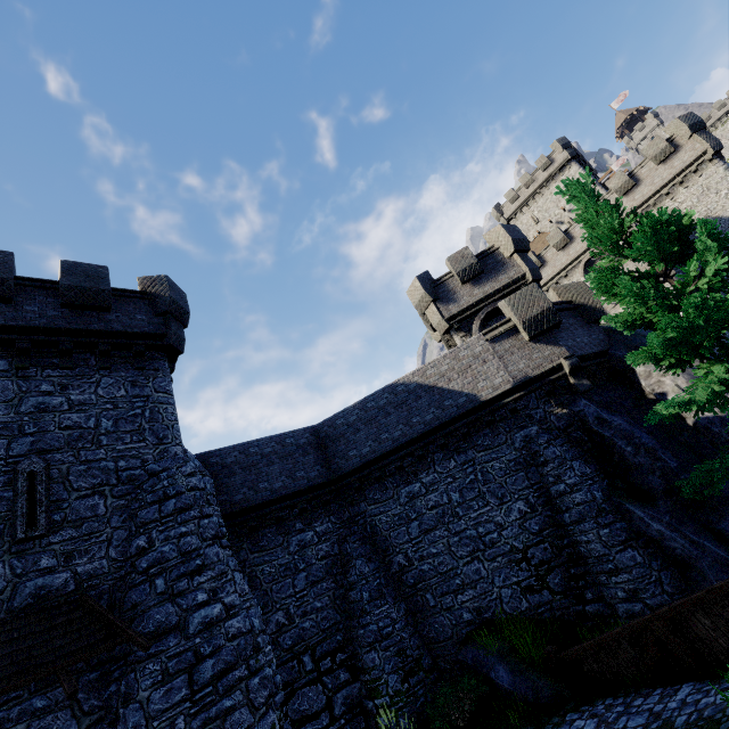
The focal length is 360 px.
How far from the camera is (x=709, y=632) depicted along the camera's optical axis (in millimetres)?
7668

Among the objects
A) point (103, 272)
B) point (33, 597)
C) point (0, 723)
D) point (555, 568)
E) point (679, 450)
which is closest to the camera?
point (0, 723)

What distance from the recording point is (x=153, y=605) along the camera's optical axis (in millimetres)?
8969

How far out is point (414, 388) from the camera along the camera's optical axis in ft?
50.1

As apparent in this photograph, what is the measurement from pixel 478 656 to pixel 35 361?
1655cm

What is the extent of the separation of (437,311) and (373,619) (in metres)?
14.6

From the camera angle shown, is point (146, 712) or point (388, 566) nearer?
point (146, 712)

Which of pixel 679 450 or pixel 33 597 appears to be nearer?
pixel 33 597

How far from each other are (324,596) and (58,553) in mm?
8399

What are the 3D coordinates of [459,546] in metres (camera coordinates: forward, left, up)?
(13.39, -3.49, -6.67)

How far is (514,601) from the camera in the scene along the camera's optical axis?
1230 centimetres

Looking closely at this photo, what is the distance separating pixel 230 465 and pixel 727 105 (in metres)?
106

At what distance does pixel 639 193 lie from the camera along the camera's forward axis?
29.8 metres

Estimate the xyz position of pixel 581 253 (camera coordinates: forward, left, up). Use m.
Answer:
(32.97, -19.63, 10.05)

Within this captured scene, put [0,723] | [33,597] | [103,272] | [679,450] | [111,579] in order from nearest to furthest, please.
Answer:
[0,723]
[33,597]
[111,579]
[679,450]
[103,272]

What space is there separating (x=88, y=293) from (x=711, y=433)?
20192 mm

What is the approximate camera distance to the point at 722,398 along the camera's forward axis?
26.7 feet

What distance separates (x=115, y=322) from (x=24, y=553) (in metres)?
7.26

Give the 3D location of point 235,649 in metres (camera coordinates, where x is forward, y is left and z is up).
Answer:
(9.04, 3.21, -7.08)

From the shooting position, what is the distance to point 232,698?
8398 mm

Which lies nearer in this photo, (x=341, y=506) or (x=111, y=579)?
(x=111, y=579)

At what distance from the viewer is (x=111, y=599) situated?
9.02 meters

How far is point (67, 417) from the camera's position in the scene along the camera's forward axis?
35.3ft
